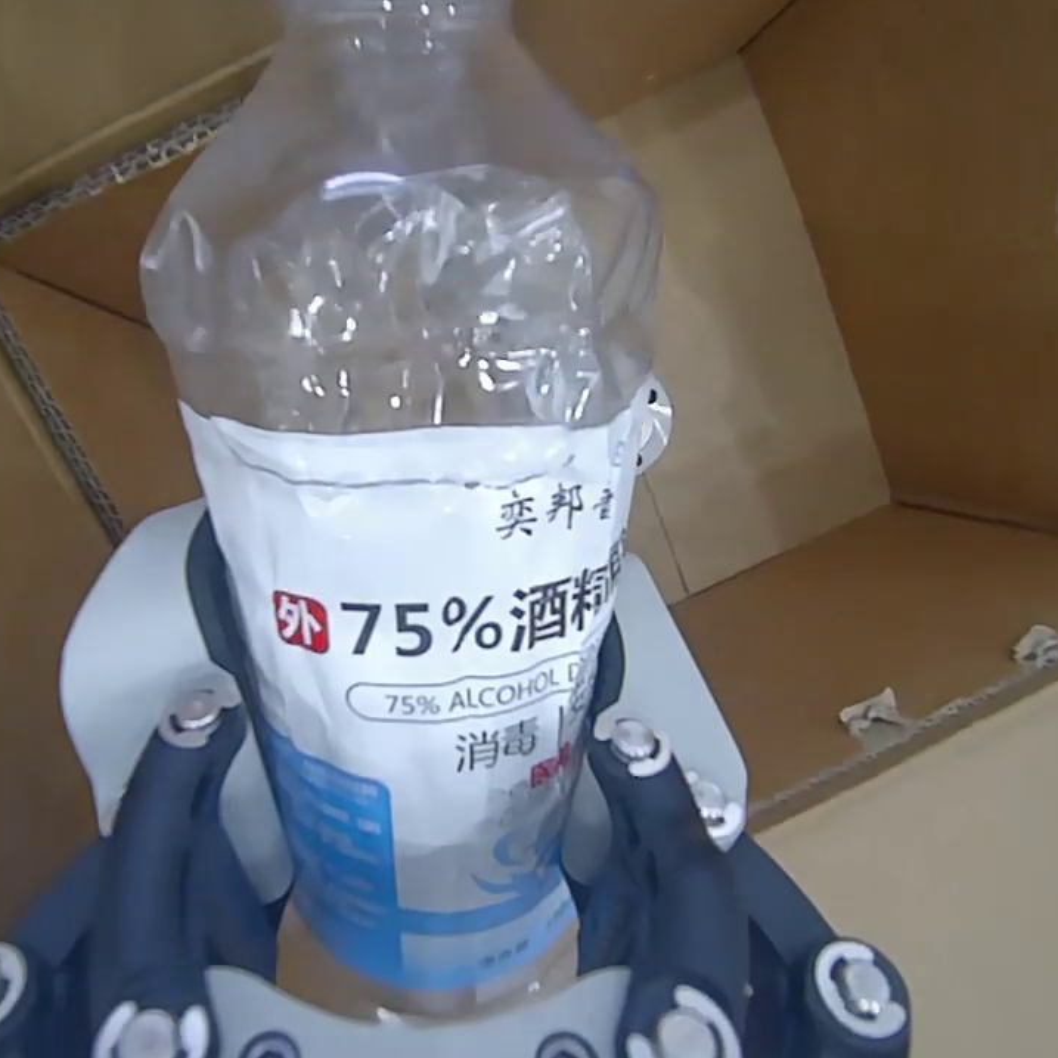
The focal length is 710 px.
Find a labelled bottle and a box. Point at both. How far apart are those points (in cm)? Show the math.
Labelled bottle: pixel (397, 279), depth ≈ 6.7 cm
Box: pixel (889, 62), depth ≈ 24.1 cm
Difference across the image ≈ 22.9 cm
Depth difference = 24.1 - 6.7 = 17.4 cm
Straight-line distance = √(difference across the image² + depth difference²) = √(22.9² + 17.4²) = 28.8 cm
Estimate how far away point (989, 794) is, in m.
0.181
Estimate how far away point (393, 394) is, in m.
0.070
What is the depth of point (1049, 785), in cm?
18.2
